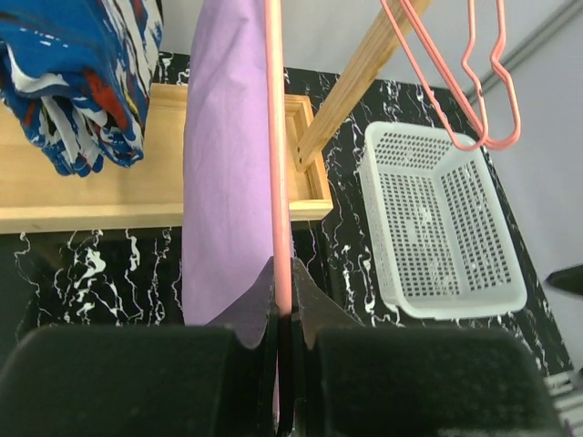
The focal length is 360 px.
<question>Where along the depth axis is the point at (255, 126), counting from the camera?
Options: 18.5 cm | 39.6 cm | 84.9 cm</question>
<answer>18.5 cm</answer>
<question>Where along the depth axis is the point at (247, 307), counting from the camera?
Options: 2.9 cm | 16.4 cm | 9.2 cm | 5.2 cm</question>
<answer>9.2 cm</answer>
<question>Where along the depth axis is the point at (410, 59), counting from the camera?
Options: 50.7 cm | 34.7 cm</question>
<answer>34.7 cm</answer>
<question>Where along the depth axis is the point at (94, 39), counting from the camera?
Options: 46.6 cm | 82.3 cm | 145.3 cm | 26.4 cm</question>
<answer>26.4 cm</answer>
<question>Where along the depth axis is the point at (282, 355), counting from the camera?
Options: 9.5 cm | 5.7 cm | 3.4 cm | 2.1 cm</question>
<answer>9.5 cm</answer>
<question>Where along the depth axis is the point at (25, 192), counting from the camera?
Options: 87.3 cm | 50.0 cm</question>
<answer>50.0 cm</answer>
